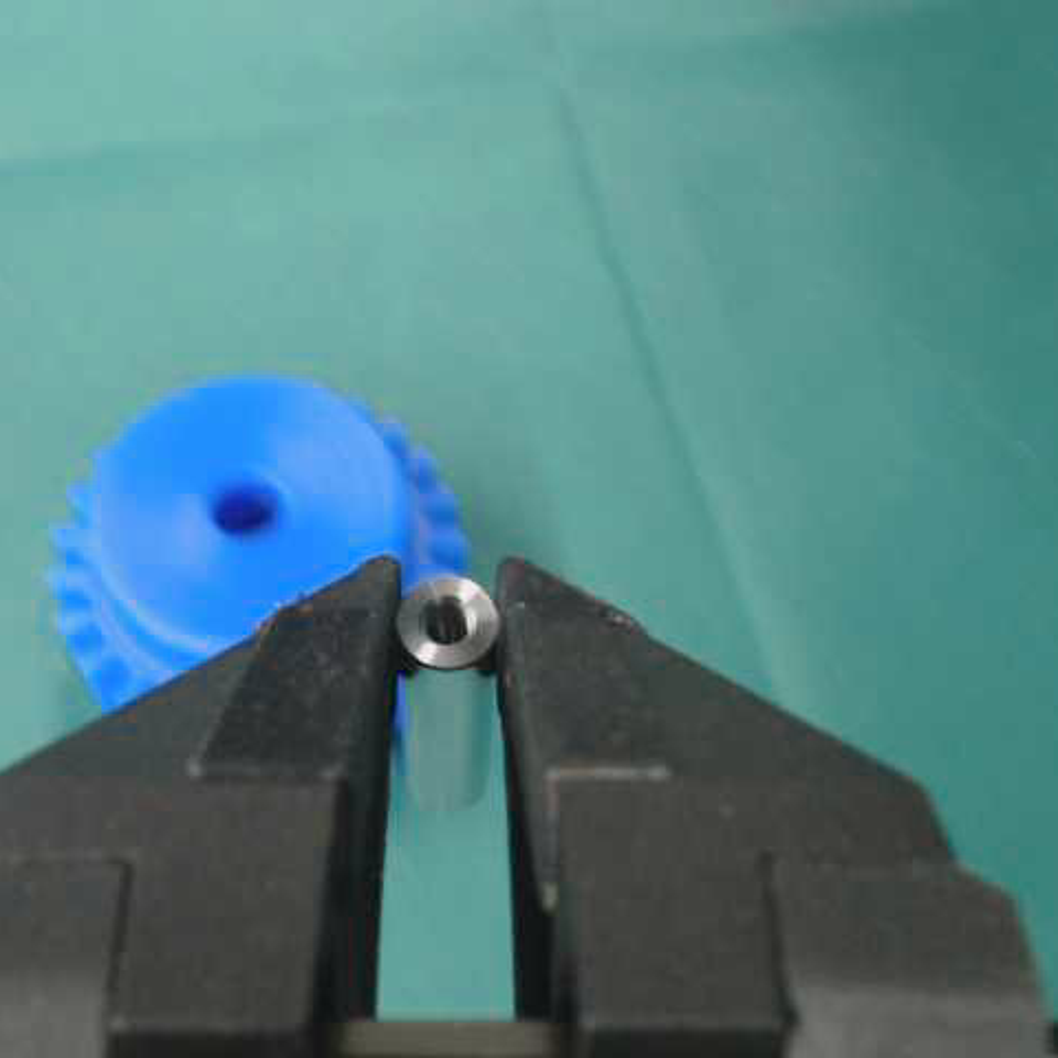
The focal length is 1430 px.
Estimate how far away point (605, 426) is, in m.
0.323
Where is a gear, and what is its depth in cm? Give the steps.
Position in the image: (247, 552)
Opposite edges: (51, 586), (412, 445)
Apparent size = √((412 − 51)² + (586 − 445)²) = 388 px
Actual size ≈ 7.5 cm
Depth = focal length × actual size ÷ apparent size = 1430 × 7.5 ÷ 388 = 27.6 cm
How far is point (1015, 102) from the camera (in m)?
0.372
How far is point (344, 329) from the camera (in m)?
0.338
